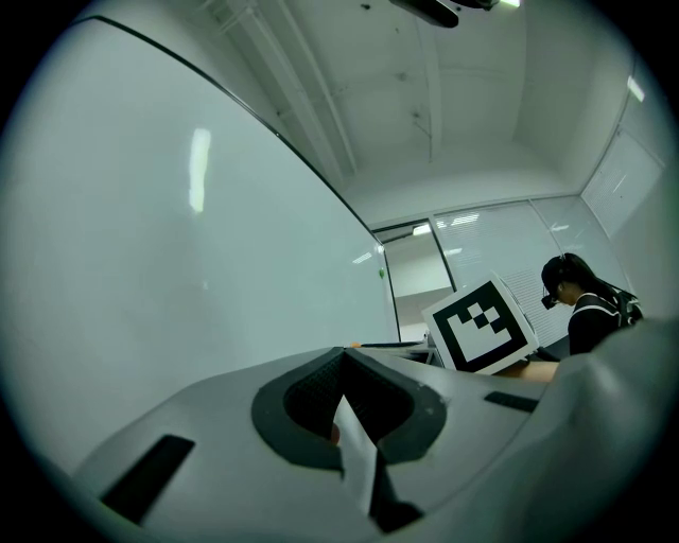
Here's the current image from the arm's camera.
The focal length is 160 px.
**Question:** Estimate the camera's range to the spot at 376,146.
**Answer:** The spot at 376,146 sits about 179 cm away.

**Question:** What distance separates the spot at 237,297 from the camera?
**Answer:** About 14 cm from the camera.

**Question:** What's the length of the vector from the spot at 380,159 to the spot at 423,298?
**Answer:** Around 252 cm.

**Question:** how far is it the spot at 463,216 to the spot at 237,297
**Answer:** 179 cm or so.

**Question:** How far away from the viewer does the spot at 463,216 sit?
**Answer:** Somewhere near 128 cm.

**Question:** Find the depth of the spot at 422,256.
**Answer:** Its depth is about 296 cm.

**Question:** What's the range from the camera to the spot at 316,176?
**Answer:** The depth is 36 cm.

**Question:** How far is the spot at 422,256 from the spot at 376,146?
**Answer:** I get 213 cm.

